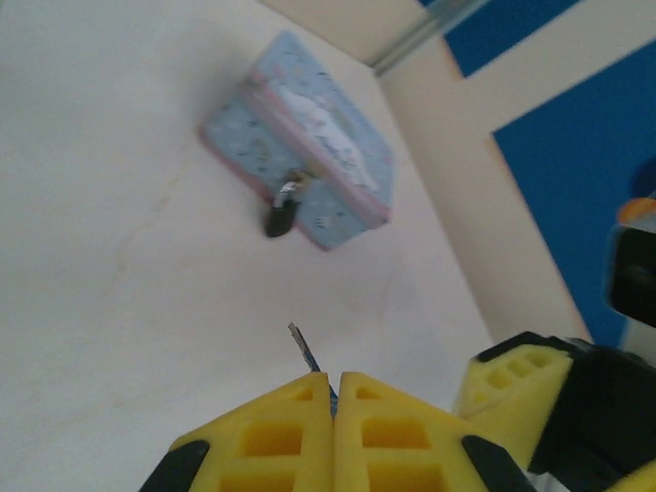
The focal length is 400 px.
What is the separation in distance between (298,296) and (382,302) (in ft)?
0.434

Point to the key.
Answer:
(302, 349)

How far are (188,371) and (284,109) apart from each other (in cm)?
20.4

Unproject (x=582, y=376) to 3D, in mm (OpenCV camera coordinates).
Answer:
(113, 58, 177)

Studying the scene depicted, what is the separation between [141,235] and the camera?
0.264 m

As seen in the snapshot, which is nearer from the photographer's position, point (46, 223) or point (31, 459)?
point (31, 459)

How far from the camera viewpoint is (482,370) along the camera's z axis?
167mm

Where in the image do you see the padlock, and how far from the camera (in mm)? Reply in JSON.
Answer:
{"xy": [278, 215], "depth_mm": 343}

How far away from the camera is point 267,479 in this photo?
60mm

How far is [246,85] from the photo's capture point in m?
0.299

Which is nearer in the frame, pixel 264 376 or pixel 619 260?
pixel 619 260

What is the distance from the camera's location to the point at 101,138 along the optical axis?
27.0 centimetres

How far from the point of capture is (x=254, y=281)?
0.321 meters

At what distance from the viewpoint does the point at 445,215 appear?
2.454ft

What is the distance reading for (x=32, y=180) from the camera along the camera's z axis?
0.227 meters

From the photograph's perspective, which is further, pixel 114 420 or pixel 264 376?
pixel 264 376

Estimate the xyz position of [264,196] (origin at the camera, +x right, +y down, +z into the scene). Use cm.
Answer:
(-5.8, -4.5, 36.7)

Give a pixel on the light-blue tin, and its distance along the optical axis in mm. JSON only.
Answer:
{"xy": [318, 154], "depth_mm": 329}

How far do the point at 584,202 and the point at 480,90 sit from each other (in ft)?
0.847

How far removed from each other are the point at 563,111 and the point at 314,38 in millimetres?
409
